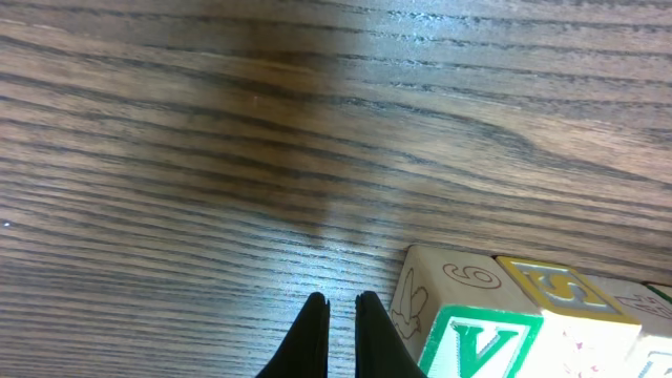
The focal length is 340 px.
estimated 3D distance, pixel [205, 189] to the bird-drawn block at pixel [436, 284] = 72mm
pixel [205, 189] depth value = 103mm
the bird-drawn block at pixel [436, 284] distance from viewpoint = 92mm
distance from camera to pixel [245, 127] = 97mm
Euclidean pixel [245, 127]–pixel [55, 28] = 52mm
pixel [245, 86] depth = 93mm
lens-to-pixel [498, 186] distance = 107mm
